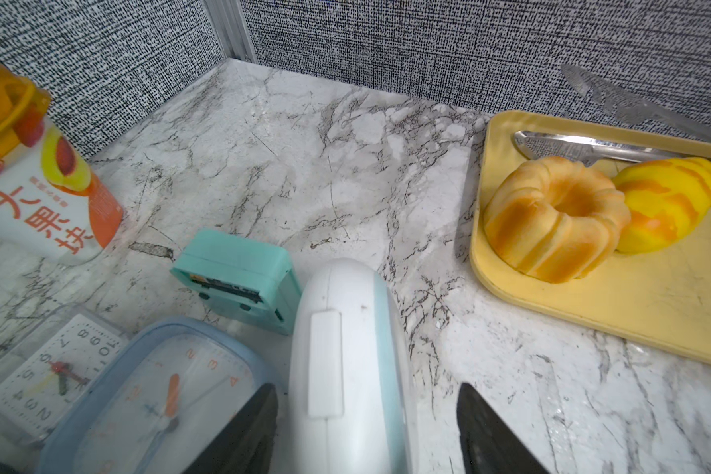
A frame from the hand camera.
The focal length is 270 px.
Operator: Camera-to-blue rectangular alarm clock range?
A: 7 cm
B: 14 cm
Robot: B
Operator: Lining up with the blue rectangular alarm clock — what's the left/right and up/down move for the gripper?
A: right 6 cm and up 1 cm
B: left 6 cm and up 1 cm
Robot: B
